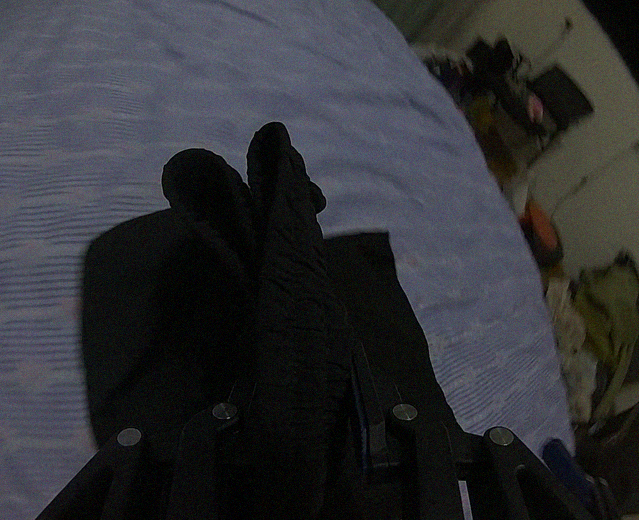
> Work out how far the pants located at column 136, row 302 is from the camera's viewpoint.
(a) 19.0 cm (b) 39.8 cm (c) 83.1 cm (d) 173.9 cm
(a)
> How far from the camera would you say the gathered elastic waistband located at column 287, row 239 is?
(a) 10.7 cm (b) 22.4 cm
(a)
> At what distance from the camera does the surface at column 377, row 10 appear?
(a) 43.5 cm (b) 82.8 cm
(b)
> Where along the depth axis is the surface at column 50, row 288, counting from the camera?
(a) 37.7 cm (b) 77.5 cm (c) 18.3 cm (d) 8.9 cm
(c)
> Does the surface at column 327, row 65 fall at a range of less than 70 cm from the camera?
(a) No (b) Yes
(b)
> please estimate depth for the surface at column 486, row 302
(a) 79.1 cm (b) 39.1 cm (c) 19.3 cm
(b)
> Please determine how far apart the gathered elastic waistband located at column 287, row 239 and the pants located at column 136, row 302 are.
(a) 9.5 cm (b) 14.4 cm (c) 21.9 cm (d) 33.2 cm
(b)
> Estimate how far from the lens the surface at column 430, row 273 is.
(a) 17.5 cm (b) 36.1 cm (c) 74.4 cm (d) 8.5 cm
(b)
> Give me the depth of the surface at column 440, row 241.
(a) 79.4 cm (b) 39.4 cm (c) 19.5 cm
(b)
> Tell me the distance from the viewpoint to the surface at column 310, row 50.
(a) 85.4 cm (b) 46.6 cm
(b)
